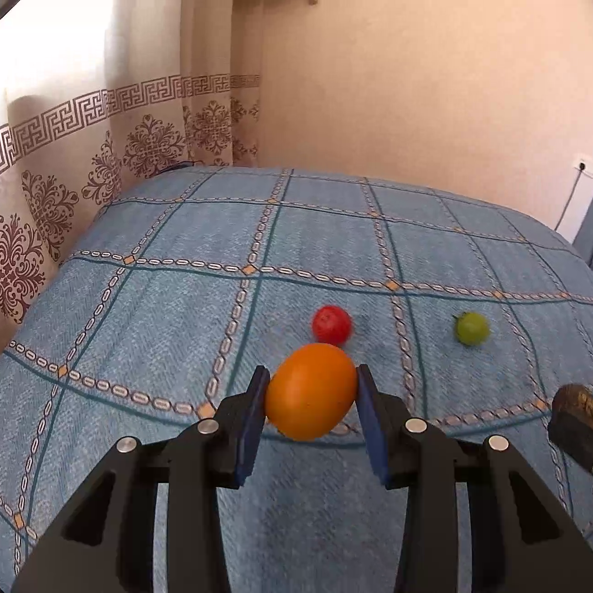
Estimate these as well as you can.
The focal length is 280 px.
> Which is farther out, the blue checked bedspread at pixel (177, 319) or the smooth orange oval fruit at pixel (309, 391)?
The blue checked bedspread, it's more distant.
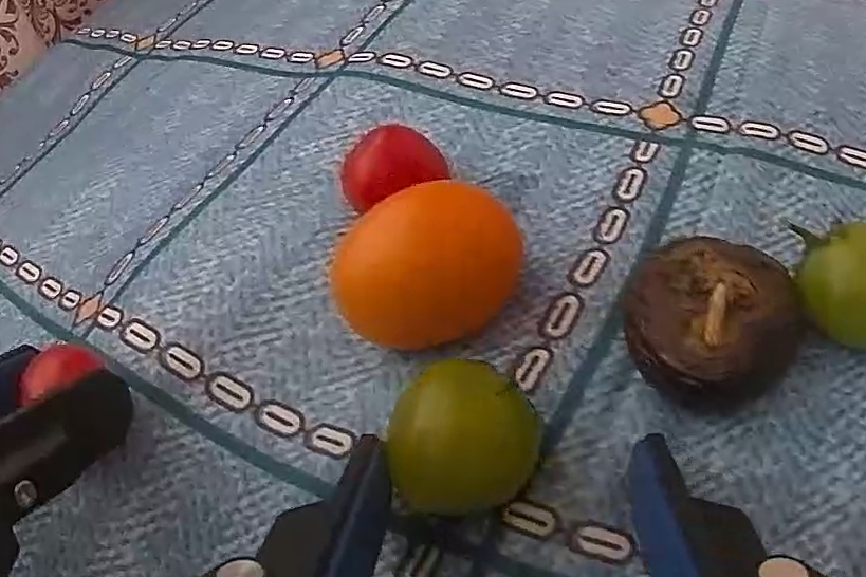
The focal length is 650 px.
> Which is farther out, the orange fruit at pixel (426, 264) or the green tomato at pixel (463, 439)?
The orange fruit, it's more distant.
